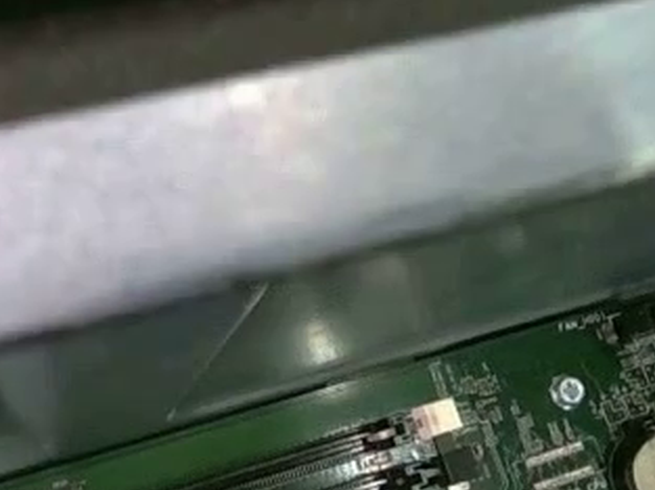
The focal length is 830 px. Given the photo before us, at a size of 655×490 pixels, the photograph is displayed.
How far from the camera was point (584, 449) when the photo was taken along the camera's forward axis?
0.196 metres

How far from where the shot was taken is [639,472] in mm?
191

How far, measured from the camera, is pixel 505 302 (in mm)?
165

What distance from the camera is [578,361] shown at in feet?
0.665

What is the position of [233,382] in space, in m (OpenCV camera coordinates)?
(-0.017, 0.024, 0.145)

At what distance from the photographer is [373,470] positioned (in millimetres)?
175

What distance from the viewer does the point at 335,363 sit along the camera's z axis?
169 mm

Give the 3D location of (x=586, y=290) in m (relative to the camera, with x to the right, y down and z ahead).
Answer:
(0.053, 0.010, 0.183)

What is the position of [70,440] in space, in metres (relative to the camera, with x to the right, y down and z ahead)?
(-0.046, 0.035, 0.143)

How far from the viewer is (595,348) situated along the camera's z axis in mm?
205

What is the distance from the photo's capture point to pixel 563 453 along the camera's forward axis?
0.636 feet

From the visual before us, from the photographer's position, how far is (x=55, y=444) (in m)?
0.144
